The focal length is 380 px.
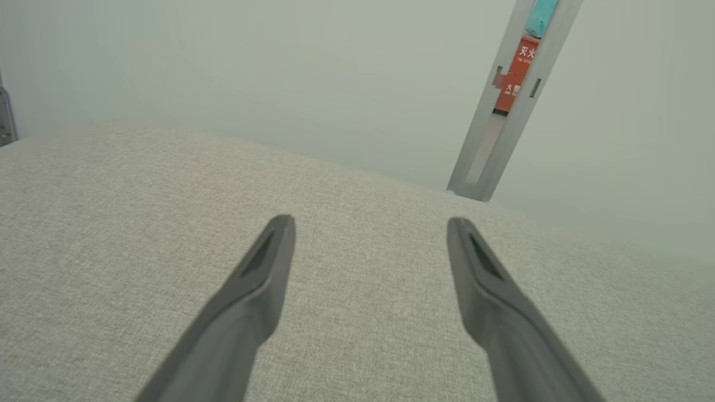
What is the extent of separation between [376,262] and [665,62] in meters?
0.68

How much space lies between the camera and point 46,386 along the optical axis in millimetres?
184

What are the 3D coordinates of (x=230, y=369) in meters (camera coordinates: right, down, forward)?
(-0.022, 0.030, 0.065)

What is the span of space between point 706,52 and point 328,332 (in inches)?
31.43

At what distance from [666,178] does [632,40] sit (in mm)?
293

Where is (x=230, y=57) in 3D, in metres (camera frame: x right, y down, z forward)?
(-0.238, -0.272, 0.714)

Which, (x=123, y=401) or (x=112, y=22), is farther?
(x=112, y=22)

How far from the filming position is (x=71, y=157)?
14.44 inches

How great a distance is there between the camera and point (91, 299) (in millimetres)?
229

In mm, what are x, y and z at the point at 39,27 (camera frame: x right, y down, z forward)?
(-617, -338, 714)

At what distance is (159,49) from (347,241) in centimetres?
62.6

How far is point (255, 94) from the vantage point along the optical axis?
2.437 feet

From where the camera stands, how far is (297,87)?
0.73 metres

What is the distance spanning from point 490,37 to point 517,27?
47 mm

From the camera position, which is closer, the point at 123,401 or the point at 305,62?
the point at 123,401

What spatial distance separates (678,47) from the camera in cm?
62.3

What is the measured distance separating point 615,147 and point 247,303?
833 millimetres

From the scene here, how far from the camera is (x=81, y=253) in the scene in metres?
0.26

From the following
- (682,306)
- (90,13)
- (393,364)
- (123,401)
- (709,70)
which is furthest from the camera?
(90,13)

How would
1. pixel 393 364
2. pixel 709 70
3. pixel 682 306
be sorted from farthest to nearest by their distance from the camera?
pixel 709 70 > pixel 682 306 > pixel 393 364

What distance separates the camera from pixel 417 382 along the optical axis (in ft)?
0.74

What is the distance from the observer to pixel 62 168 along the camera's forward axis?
1.143 feet

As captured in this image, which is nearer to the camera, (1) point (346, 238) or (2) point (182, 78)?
(1) point (346, 238)
